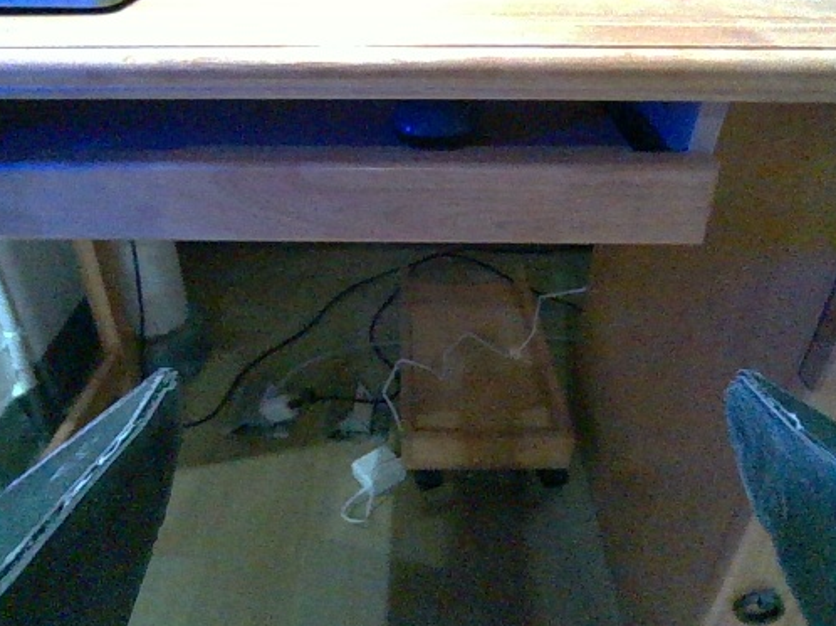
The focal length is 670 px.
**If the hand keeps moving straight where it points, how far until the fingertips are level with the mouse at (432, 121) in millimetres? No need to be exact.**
274 millimeters

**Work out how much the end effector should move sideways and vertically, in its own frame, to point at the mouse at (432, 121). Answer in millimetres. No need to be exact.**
11 millimeters to the right; 54 millimeters down

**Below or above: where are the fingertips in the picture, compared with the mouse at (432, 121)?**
below

